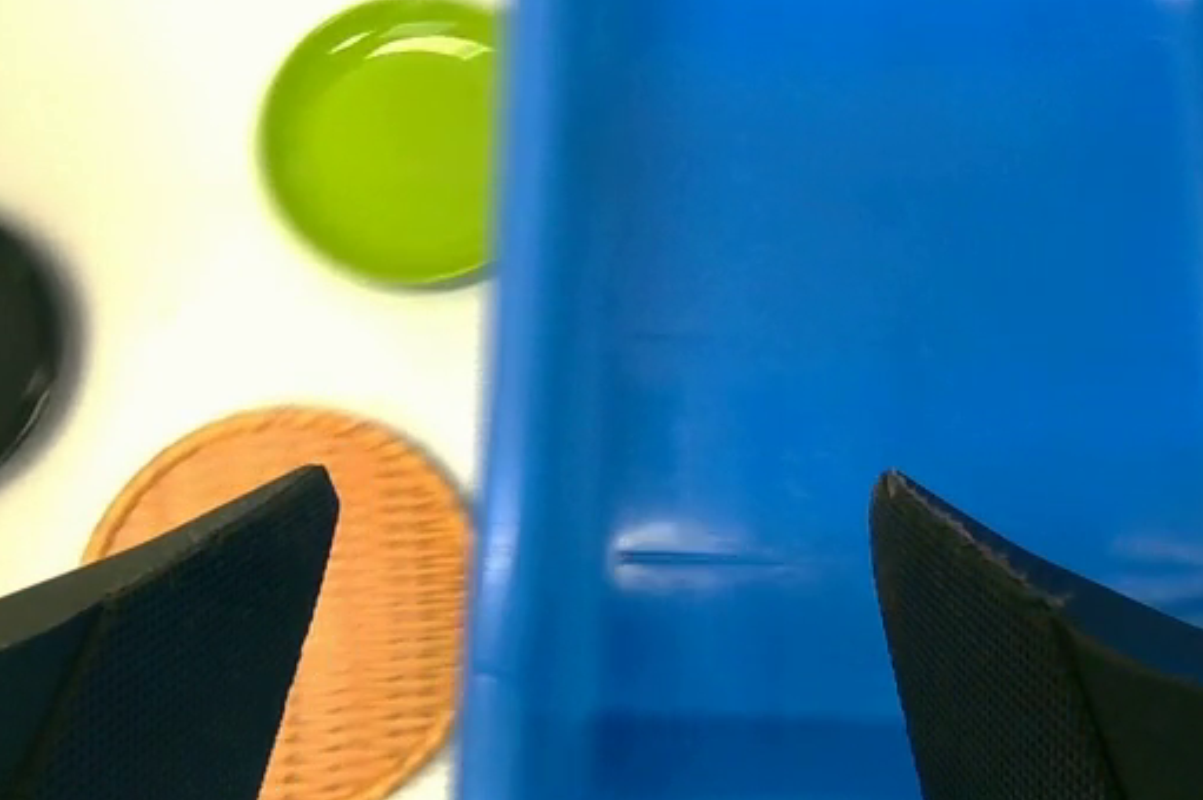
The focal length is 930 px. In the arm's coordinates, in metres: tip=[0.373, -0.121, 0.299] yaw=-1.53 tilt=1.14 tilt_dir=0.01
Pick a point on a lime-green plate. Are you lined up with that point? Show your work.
Lime-green plate: at (375, 137)
Where the gripper would land, going straight down: (584, 568)
Offset right in the image ~ -0.106 m
Offset up in the image ~ 0.205 m
Image right, in the arm's axes = (cos(yaw), sin(yaw)) = (cos(-1.53), sin(-1.53)) = (0.041, -0.999)
Image up, in the arm's axes = (-sin(yaw), cos(yaw)) = (0.999, 0.041)
Move = offset right * image right + offset up * image up = -0.106 * (0.041, -0.999) + 0.205 * (0.999, 0.041) = (0.200, 0.114) m
New position = tip + move = (0.373, -0.121) + (0.200, 0.114) = (0.573, -0.007) m
Distance to move = sqrt(0.200**2 + 0.114**2) = 0.230 m
Lined up (within 0.02 m)? 0.230 >= 0.02, so no
